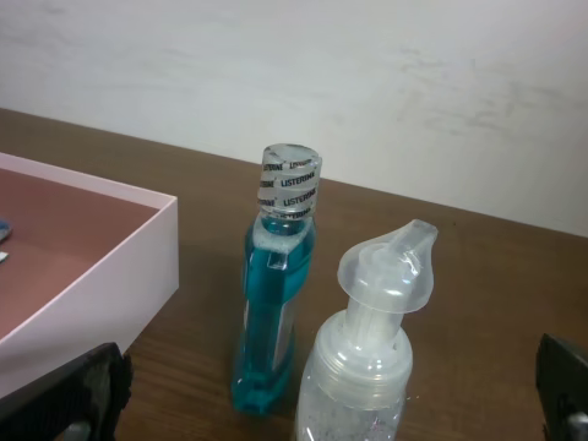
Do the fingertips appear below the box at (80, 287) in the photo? yes
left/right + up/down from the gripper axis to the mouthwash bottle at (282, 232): 0.018 m left, then 0.022 m down
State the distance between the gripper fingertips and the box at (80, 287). 0.179 m
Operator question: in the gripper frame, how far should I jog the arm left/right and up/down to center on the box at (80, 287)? 0.130 m left, then 0.054 m down
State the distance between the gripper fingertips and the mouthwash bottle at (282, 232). 0.119 m
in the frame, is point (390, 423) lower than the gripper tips yes
